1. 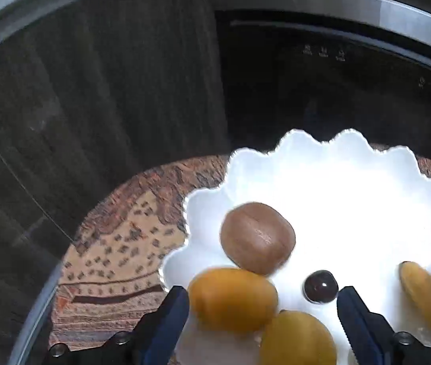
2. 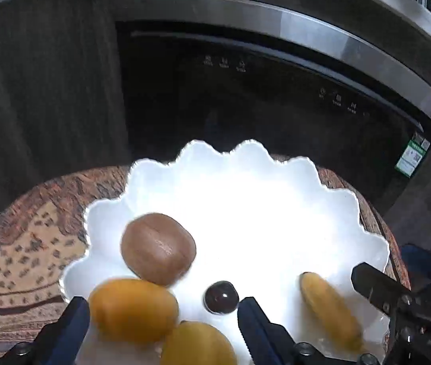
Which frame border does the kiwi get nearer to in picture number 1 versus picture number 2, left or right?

right

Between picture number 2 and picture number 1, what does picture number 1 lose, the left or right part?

right

